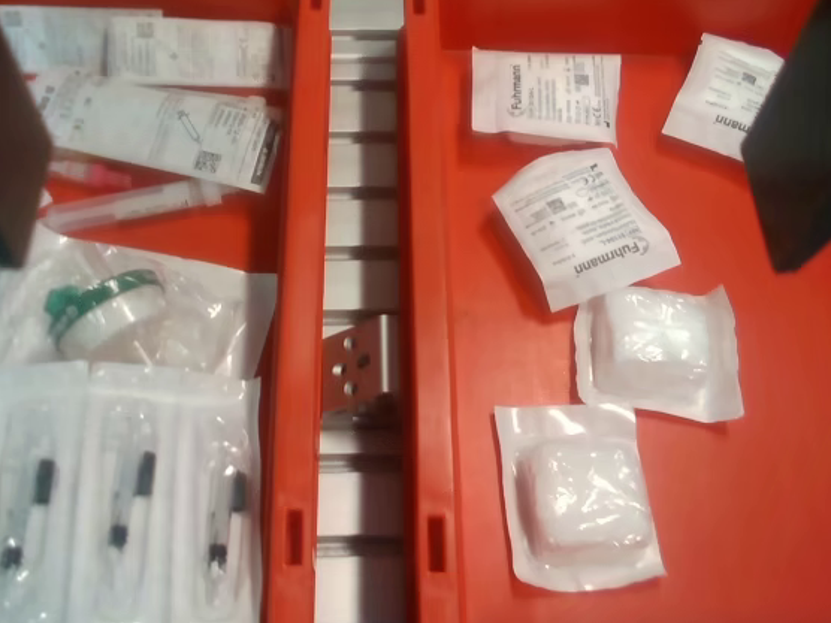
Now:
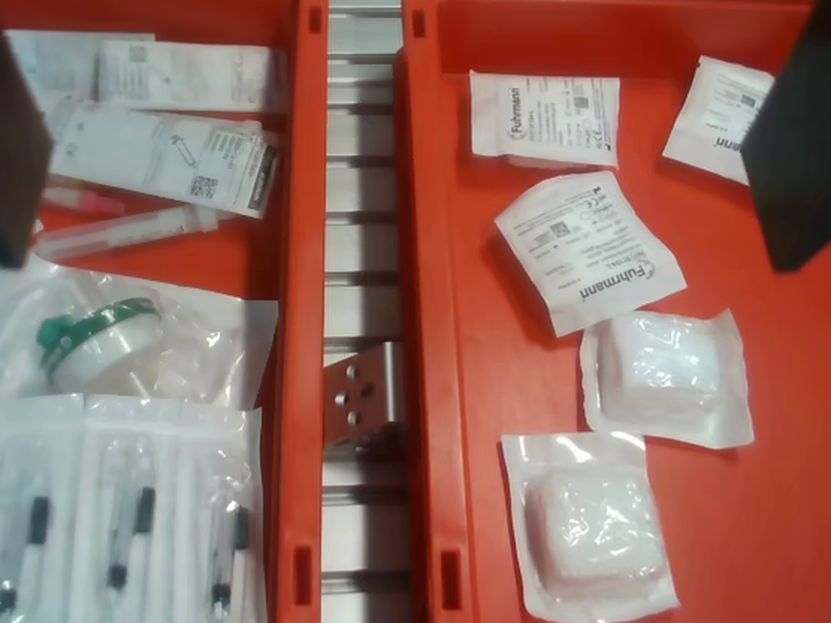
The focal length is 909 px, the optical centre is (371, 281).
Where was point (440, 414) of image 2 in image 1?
[430, 385]
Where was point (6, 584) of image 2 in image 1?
[12, 542]
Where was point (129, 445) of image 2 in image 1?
[131, 412]
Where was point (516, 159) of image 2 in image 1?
[515, 135]
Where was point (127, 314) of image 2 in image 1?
[131, 285]
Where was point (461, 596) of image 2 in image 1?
[446, 559]
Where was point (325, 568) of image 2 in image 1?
[321, 532]
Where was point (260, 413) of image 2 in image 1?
[259, 382]
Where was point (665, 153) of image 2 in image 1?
[665, 130]
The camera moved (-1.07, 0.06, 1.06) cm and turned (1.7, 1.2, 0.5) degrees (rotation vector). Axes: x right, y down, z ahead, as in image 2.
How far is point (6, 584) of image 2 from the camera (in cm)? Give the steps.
In image 1: (12, 542)
Lens distortion: small
With the camera's turn undone = (12, 542) rotated by (-1.7, -1.2, -0.5) degrees = (-11, 577)
Parallax in x = -11 - 6 = -17 px
Pixels from centre = -11 - 371 = -382 px
Depth = (focal length · move right - pixels from centre · move ahead) / parallax = (909 · (-1.07) - (-382) · 1.06) / (-17) = (-972.63 - (-404.92)) / (-17) = -567.71 / (-17) = 33.4 cm
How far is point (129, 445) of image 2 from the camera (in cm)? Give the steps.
In image 1: (131, 412)
Lens distortion: small
With the camera's turn undone = (131, 412) rotated by (-1.7, -1.2, -0.5) degrees = (111, 443)
Parallax in x = 111 - 129 = -18 px
Pixels from centre = 111 - 371 = -260 px
Depth = (focal length · move right - pixels from centre · move ahead) / parallax = (909 · (-1.07) - (-260) · 1.06) / (-18) = (-972.63 - (-275.6)) / (-18) = -697.03 / (-18) = 38.7 cm
